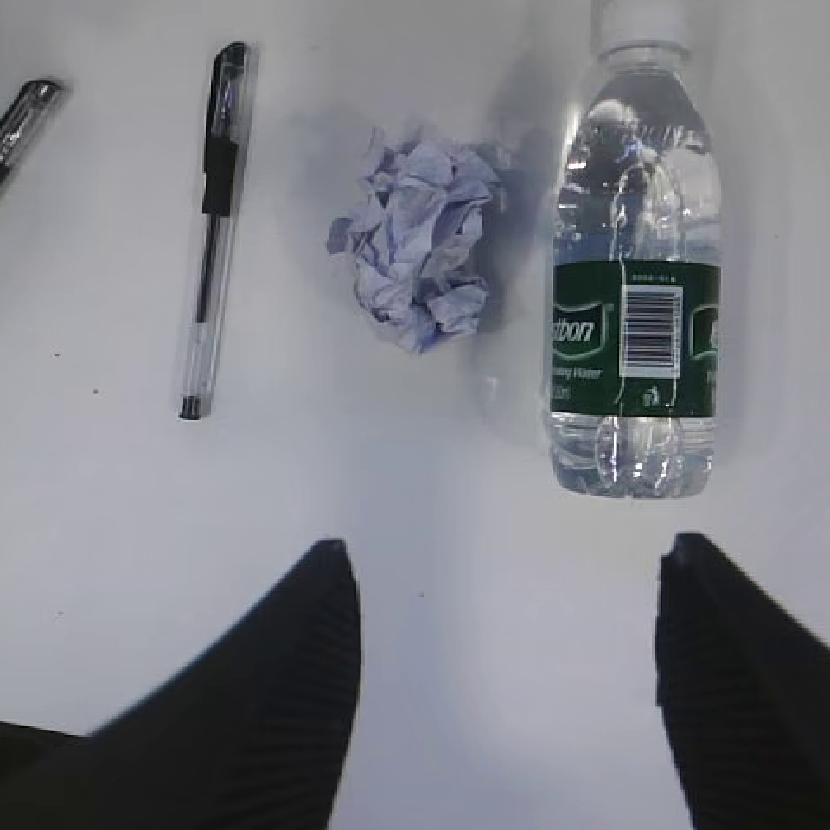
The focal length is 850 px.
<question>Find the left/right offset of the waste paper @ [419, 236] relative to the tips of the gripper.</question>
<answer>Left: 25 millimetres.</answer>
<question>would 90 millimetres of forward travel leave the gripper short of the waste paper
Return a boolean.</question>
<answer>True</answer>
